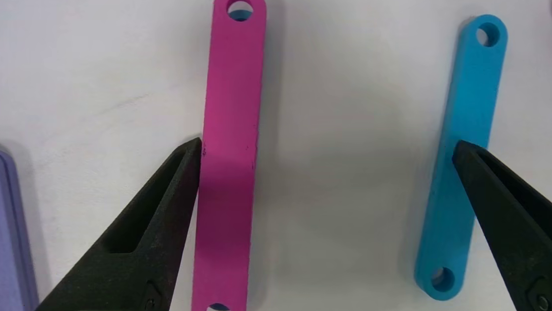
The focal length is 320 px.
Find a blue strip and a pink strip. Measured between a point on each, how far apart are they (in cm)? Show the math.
Blue strip: at (447, 194), depth: about 12.8 cm
Pink strip: at (228, 162), depth: about 11.8 cm
Difference across the image: about 8.6 cm
Depth difference = 12.8 - 11.8 = 1.0 cm
Total distance = sqrt(difference across the image^2 + depth difference^2) = sqrt(8.6^2 + 1.0^2) = 8.7 cm
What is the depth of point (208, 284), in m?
0.114
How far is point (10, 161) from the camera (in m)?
0.119
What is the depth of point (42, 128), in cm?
12.1
